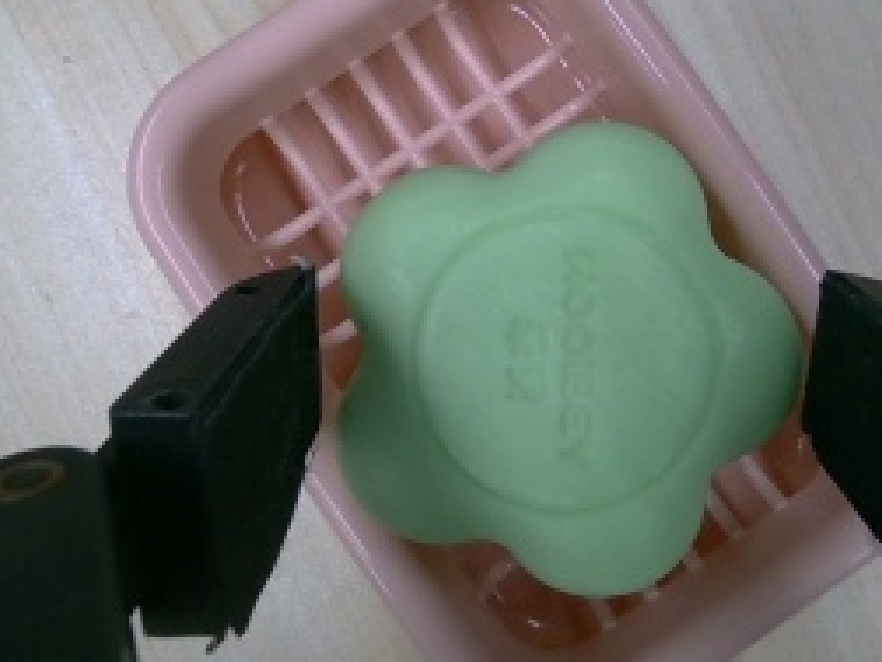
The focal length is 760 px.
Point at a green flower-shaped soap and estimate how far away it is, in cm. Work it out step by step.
Location: (579, 373)
Opposite edges: (566, 589), (576, 127)
Span in the image = √((576 - 566)² + (589 - 127)²) = 462 px
Physical span ≈ 6.1 cm
Distance = focal length · physical span / span in the image = 760 · 6.1 / 462 = 10.0 cm
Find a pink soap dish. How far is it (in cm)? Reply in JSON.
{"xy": [477, 40], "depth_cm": 13.1}
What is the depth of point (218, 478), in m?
0.067
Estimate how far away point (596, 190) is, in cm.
9.9
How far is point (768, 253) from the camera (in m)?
0.119
